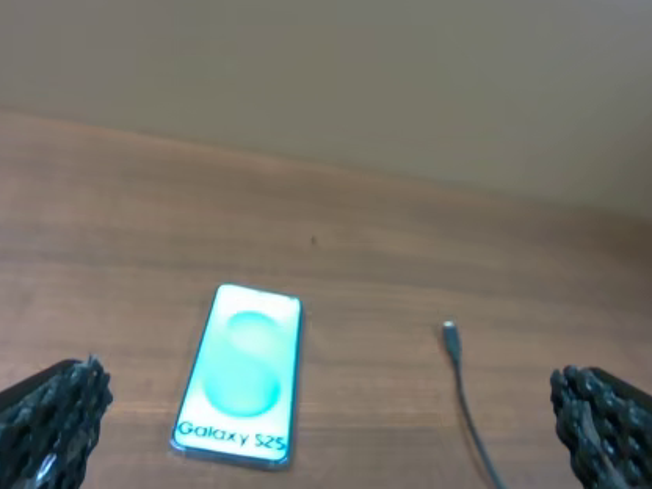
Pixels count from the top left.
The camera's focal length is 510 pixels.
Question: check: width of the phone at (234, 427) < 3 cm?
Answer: no

